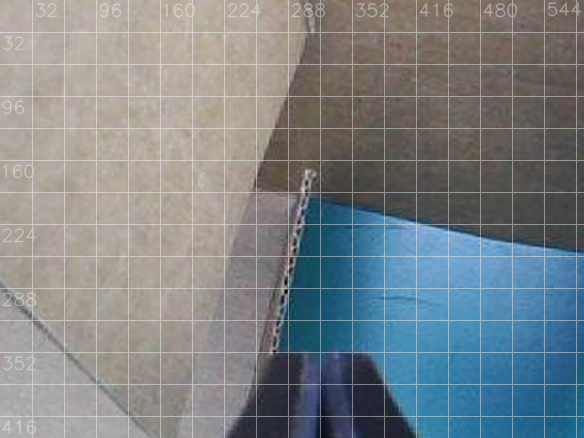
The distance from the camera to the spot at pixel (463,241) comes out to 0.283 metres.
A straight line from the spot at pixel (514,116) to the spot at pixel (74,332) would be 0.140 metres long.
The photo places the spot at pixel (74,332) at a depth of 0.141 metres.
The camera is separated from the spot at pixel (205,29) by 0.167 metres.
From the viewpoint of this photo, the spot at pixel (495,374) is 0.277 metres away.
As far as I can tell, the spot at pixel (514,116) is 0.239 metres from the camera.
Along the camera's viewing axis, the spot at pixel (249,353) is 0.292 metres out.
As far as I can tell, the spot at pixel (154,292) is 0.168 metres from the camera.
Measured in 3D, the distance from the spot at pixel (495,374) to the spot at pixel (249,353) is 0.075 metres.
